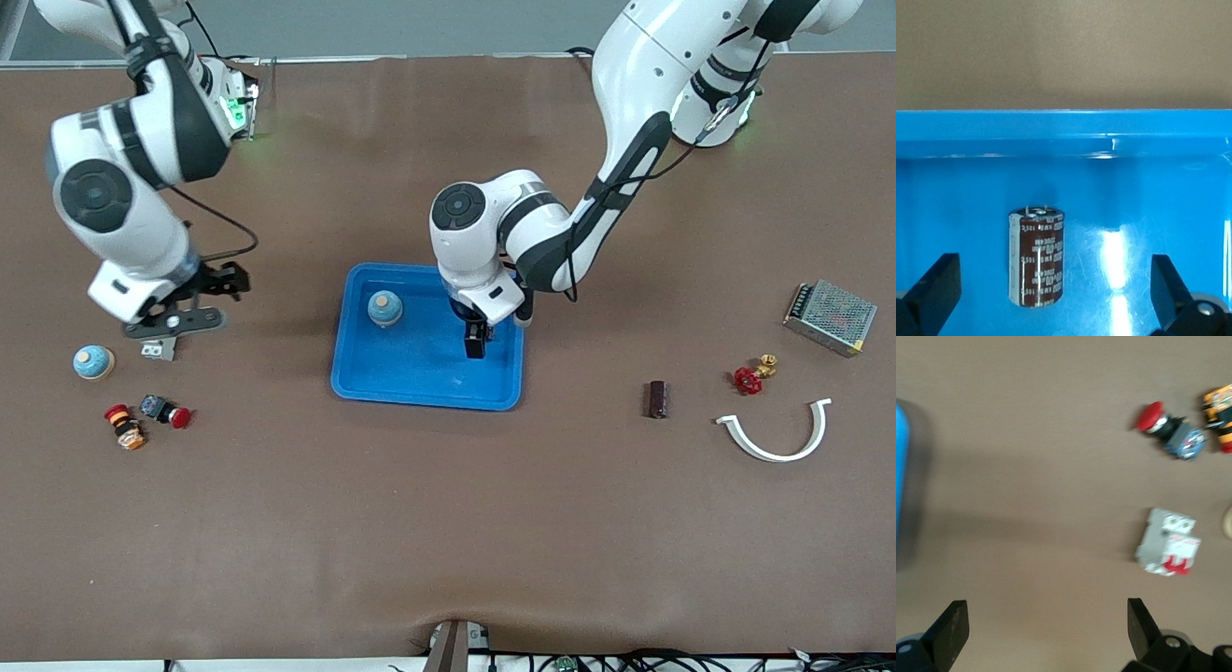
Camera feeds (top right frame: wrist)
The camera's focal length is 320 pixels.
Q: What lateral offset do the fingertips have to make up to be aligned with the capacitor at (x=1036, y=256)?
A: Around 10mm left.
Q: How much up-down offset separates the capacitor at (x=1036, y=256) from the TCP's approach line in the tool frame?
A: Moving 9mm up aligns it.
